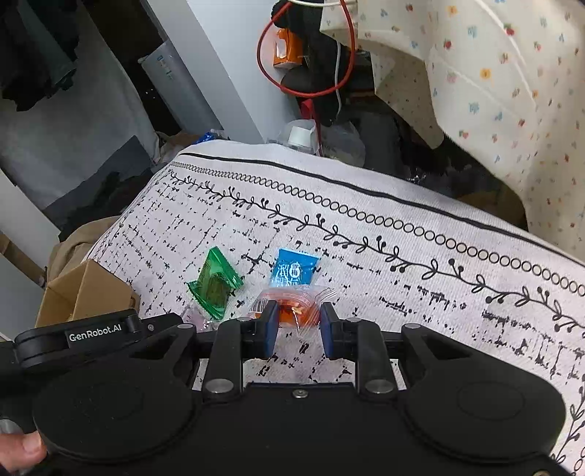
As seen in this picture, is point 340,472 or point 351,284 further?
point 351,284

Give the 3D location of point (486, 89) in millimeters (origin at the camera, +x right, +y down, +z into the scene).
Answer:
(111, -90, 117)

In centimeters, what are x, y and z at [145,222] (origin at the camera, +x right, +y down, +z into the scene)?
(-28.2, -3.2, 43.6)

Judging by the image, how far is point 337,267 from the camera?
252 mm

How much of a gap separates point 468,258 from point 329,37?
1.888 feet

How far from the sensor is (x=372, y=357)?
0.227 feet

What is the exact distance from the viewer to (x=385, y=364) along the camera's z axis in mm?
66

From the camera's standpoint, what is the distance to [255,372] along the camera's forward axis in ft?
0.696

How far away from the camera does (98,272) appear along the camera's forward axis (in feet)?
0.843

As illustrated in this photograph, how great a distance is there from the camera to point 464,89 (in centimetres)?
12.4

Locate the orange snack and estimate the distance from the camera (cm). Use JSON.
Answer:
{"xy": [293, 306], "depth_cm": 14.0}

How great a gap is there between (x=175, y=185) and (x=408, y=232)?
1.345 ft

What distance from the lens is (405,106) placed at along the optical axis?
0.536 m

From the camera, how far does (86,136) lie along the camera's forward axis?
1.337 m

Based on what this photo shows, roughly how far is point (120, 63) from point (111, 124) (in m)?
0.465

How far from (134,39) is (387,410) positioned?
89.74 inches

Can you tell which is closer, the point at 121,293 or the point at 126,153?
the point at 121,293

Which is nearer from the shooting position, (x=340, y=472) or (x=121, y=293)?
(x=340, y=472)
